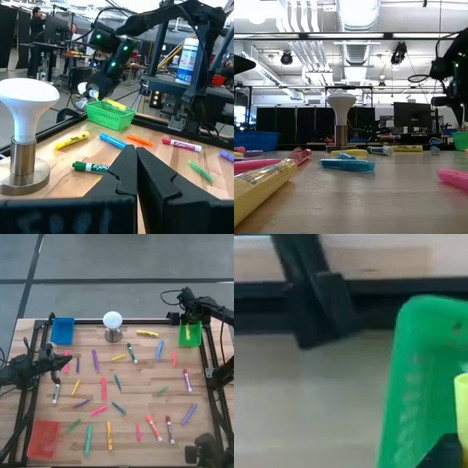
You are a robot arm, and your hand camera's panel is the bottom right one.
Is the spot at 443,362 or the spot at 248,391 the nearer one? spot at 443,362
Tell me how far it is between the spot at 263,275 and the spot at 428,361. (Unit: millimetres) 81
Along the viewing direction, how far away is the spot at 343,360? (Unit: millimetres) 192
